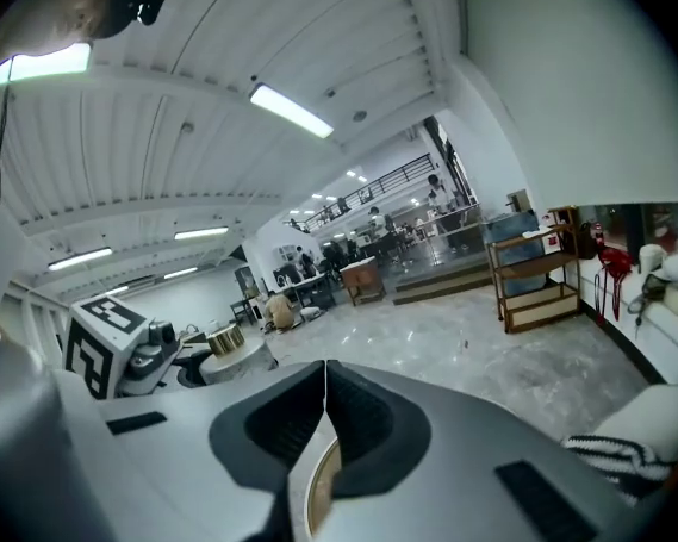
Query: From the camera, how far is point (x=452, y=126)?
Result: 2.3m
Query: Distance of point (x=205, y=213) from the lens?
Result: 2.9m
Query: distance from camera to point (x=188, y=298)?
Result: 3.7m
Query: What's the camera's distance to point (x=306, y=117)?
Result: 1.5m
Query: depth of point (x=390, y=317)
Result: 2.3m
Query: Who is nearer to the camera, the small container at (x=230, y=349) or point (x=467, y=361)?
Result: the small container at (x=230, y=349)
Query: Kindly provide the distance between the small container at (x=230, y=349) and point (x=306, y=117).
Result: 2.2m
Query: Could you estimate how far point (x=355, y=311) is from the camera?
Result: 3.0m
